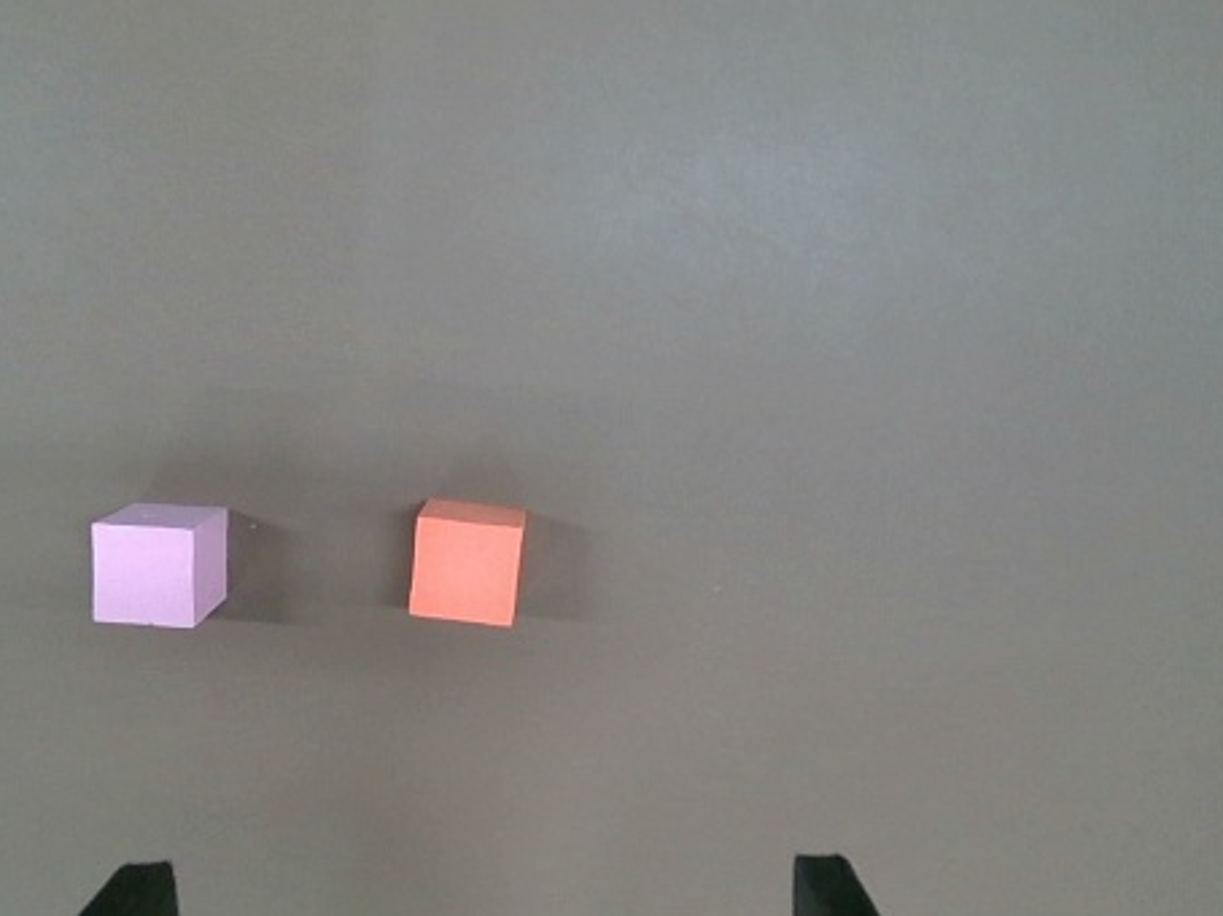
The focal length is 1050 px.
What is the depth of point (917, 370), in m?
0.642
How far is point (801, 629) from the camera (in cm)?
67.4
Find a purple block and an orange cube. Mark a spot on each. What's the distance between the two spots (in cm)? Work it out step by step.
Purple block: pixel (157, 553), depth ≈ 60.1 cm
Orange cube: pixel (470, 540), depth ≈ 60.4 cm
Offset across the image ≈ 18.1 cm
Depth offset = 60.4 - 60.1 = 0.3 cm
Total distance = √(offset across the image² + depth offset²) = √(18.1² + 0.3²) = 18.1 cm
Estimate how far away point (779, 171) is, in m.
0.620
